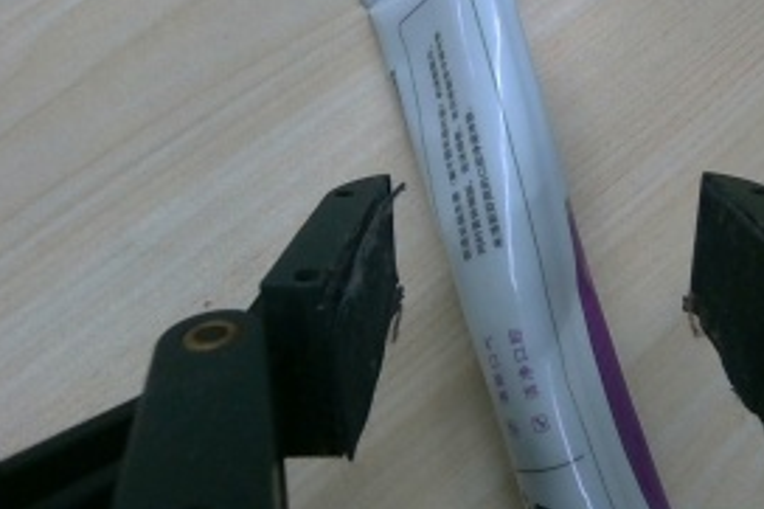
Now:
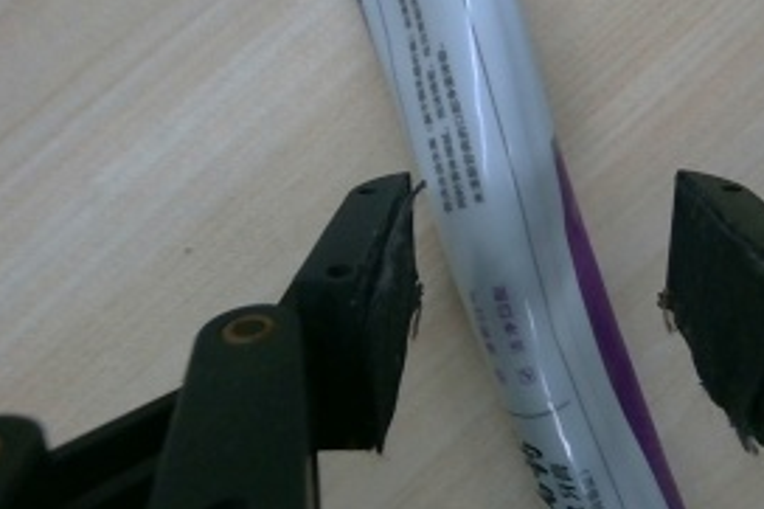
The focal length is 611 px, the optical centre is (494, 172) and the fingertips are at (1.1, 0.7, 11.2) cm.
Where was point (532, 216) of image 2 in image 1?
[546, 258]
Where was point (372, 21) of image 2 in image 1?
[405, 97]
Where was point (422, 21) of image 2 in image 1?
[452, 89]
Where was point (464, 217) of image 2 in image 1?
[483, 262]
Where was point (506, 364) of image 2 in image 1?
[520, 412]
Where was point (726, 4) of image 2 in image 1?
[718, 103]
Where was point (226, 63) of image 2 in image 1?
[269, 131]
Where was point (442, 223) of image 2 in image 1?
[459, 272]
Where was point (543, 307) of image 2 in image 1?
[557, 353]
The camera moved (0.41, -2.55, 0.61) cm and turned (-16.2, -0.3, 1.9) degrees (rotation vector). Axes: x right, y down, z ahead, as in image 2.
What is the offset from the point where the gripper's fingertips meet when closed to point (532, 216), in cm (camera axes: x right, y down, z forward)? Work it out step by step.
Match in image 1: (546, 258)
Lens distortion: small
Without the rotation = (546, 258) rotated by (16.2, 0.3, -1.9) degrees = (549, 82)
Disparity in y = 82 − 216 = -134 px
Pixels from centre = 82 − 172 = -90 px
Depth = (focal length × move down − pixels from centre × move ahead) / disparity = (611 × (-2.55) − (-90) × 0.61) / (-134) = (-1558.05 − (-54.9)) / (-134) = -1503.15 / (-134) = 11.2 cm
Right of the camera = (x − centre x) × depth / focal length = (532 − 494) × 11.2 / 611 = 0.7 cm
Down from the camera = (y − centre y) × depth / focal length = (216 − 172) × 11.2 / 611 = 0.8 cm
Offset = (right, down, depth) − fingertips = (0.7, 0.8, 11.2) − (1.1, 0.7, 11.2) = (-0.4, 0.1, 0.0) cm
Is that point where the fingertips would close? yes
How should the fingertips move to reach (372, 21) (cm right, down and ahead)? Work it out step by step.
Match in image 1: (405, 97)
Lens distortion: small
Without the rotation = (405, 97) rotated by (16.2, 0.3, -1.9) degrees = (396, -86)
Disparity in y = -86 − 21 = -107 px
Pixels from centre = -86 − 172 = -258 px
Depth = (focal length × move down − pixels from centre × move ahead) / disparity = (611 × (-2.55) − (-258) × 0.61) / (-107) = (-1558.05 − (-157.38)) / (-107) = -1400.67 / (-107) = 13.1 cm
Right of the camera = (x − centre x) × depth / focal length = (372 − 494) × 13.1 / 611 = -2.6 cm
Down from the camera = (y − centre y) × depth / focal length = (21 − 172) × 13.1 / 611 = -3.2 cm
Offset = (right, down, depth) − fingertips = (-2.6, -3.2, 13.1) − (1.1, 0.7, 11.2) = (-3.7, -3.9, 1.9) cm
Is that point where the fingertips would close? no
